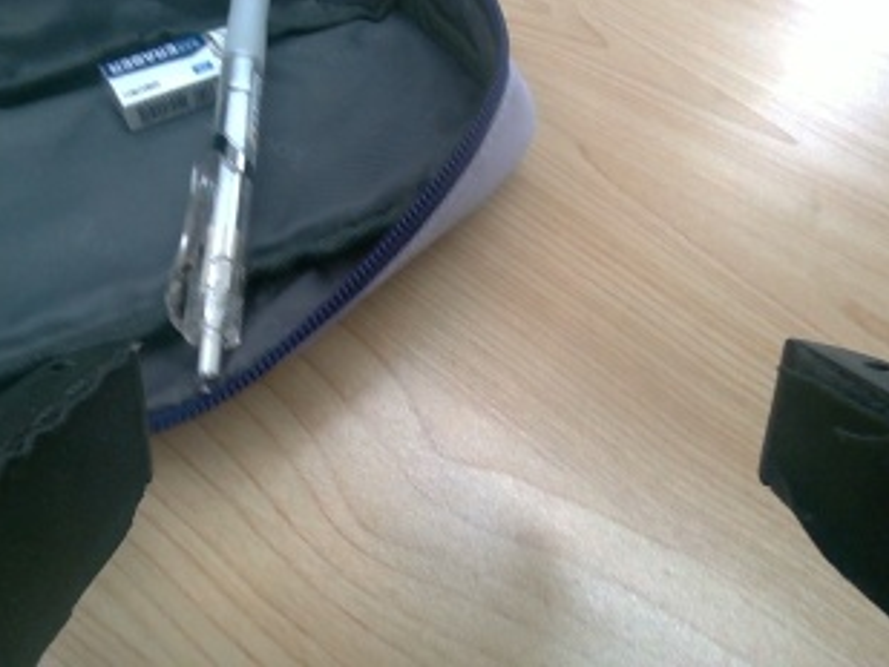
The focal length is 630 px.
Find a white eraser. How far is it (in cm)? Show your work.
Location: (162, 90)
Opposite edges: (159, 43), (183, 114)
Size in the image = √((183 − 159)² + (114 − 43)²) = 75 px
Actual size ≈ 2.2 cm
Depth = focal length × actual size ÷ size in the image = 630 × 2.2 ÷ 75 = 18.5 cm
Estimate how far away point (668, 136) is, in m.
0.205
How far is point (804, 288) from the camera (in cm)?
18.2
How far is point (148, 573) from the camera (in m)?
0.135
